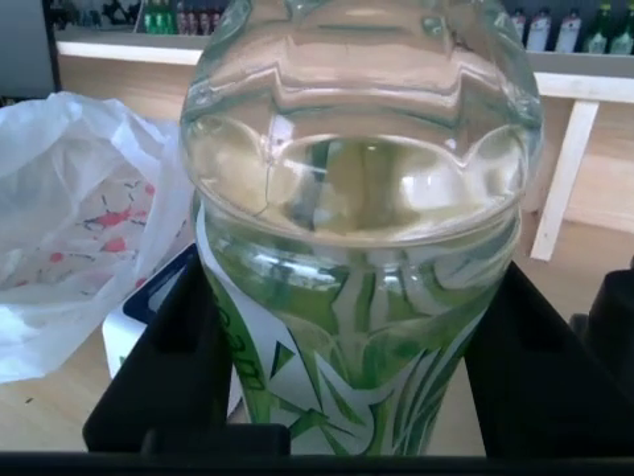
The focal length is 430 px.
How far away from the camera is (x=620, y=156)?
0.456 meters

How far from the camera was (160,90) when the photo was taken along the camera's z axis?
0.727 metres

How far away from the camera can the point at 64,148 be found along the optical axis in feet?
1.492

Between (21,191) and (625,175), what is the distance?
2.078 ft

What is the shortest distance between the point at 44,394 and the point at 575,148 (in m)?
0.488

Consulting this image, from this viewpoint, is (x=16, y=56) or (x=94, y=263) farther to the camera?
(x=16, y=56)

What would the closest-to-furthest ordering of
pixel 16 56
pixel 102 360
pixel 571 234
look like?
pixel 102 360
pixel 571 234
pixel 16 56

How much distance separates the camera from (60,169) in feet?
1.520

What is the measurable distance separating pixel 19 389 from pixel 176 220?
183 mm

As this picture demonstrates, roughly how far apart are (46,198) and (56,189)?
0.54 inches

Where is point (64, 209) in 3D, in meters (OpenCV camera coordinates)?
(-0.291, -0.033, 0.491)

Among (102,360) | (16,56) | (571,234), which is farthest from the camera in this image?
(16,56)

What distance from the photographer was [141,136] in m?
0.470

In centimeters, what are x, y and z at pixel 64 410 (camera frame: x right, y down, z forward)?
(-19.1, 13.0, 32.1)

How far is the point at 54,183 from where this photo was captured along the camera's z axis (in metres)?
0.465

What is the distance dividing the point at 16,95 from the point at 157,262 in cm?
53.3

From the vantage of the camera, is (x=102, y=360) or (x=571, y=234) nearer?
(x=102, y=360)

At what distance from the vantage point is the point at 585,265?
17.14 inches

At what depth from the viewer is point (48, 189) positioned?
46.2 centimetres

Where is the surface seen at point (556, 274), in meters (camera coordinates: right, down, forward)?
(0.236, 0.036, 0.424)

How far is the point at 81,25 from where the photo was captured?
27.96 inches

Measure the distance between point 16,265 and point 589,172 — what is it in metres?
0.622
